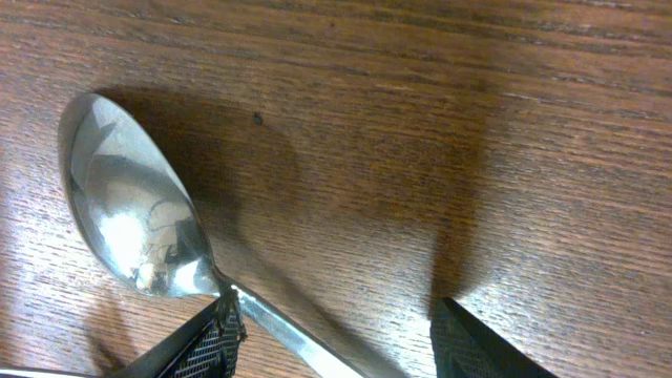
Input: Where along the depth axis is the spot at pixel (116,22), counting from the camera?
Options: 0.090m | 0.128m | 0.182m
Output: 0.090m
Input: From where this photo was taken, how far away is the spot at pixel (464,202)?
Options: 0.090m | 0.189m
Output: 0.090m
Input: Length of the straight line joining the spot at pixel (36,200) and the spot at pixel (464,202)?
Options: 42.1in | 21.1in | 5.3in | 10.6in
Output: 5.3in
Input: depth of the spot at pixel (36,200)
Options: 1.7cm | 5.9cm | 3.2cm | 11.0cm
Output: 11.0cm
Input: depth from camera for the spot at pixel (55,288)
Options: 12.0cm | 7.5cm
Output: 12.0cm
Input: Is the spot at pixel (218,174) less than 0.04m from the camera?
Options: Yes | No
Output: No
